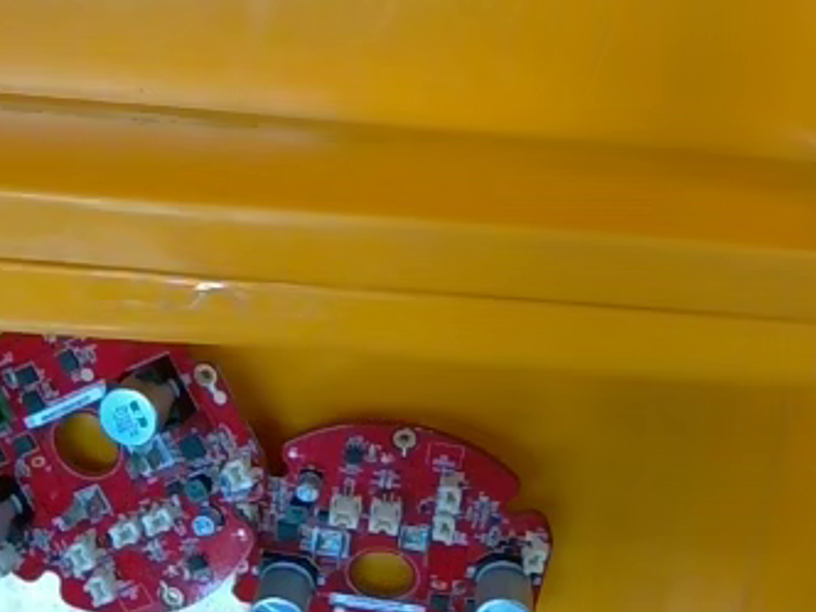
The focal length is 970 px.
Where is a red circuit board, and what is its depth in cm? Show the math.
Location: (406, 492)
Endpoints: (255, 509), (541, 581)
Size in pixels = √((541 − 255)² + (581 − 509)²) = 295 px
Physical size ≈ 8.4 cm
Depth = focal length × physical size / size in pixels = 970 × 8.4 / 295 = 27.6 cm
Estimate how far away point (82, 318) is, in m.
0.19
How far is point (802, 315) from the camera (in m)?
0.20
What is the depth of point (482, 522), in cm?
26.9
